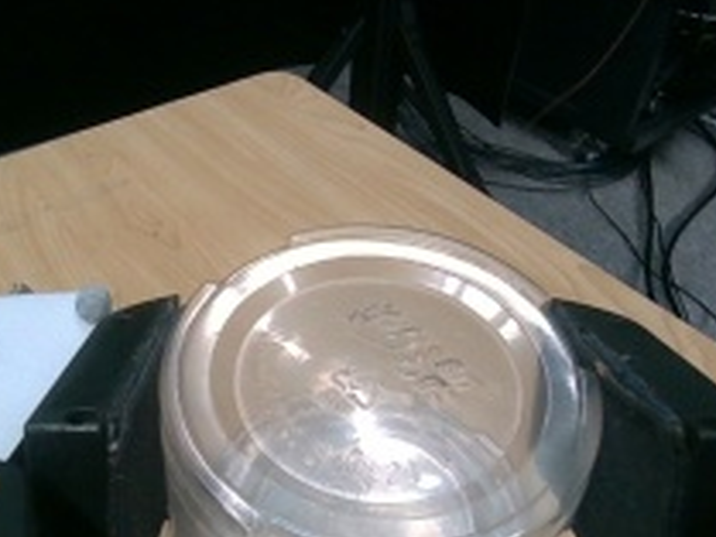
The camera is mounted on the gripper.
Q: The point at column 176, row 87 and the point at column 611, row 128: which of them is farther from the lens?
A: The point at column 611, row 128 lies farther out.
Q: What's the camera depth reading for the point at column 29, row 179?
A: The camera is 49.4 cm from the point at column 29, row 179.
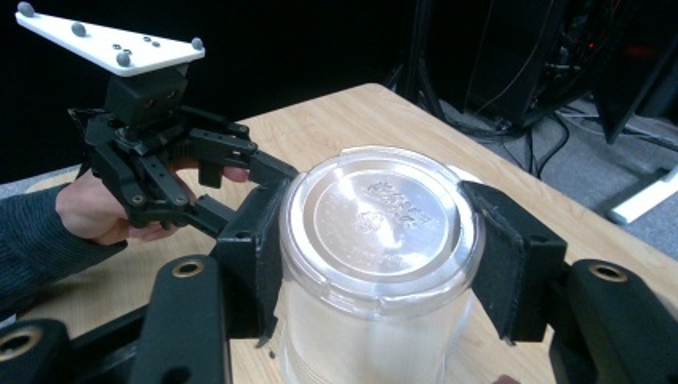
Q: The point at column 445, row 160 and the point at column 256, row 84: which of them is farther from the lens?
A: The point at column 256, row 84 lies farther out.
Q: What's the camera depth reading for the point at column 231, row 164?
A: The camera is 25.8 cm from the point at column 231, row 164.
